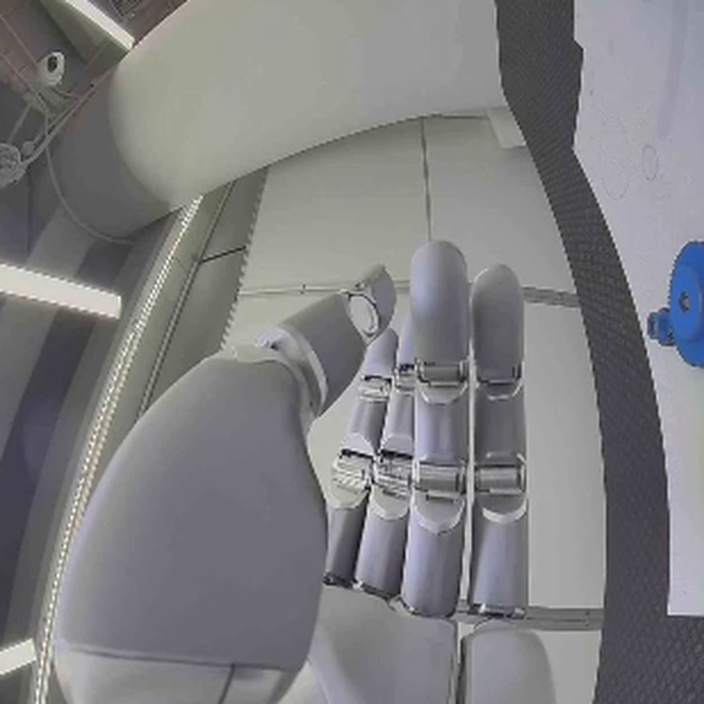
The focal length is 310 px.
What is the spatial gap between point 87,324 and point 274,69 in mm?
1691

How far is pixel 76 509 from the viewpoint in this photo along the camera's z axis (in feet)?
3.26

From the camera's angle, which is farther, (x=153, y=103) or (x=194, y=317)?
(x=194, y=317)

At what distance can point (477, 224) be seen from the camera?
128.9 centimetres

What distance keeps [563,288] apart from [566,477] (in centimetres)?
57.5

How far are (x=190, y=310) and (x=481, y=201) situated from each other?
1.81 metres

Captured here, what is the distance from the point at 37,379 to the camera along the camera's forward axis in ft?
4.04

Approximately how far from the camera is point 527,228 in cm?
122.9

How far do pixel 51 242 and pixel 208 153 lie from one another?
112.3cm

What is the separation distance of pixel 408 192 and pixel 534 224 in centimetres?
57.6

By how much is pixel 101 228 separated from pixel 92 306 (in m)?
0.72

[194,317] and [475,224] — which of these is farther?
[194,317]

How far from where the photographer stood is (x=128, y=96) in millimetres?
1067

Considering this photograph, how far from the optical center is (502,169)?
4.492ft

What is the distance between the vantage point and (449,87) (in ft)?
3.66

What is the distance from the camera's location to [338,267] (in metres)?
1.37

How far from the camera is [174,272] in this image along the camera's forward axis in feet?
6.23

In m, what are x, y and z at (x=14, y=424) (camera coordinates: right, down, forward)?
(-1.926, 0.264, 1.069)

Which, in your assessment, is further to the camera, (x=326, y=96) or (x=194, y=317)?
(x=194, y=317)

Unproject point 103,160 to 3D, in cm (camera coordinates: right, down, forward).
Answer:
(-130.2, -91.7, 125.6)

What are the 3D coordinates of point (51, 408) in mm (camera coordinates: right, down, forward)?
(-1816, 216, 1292)
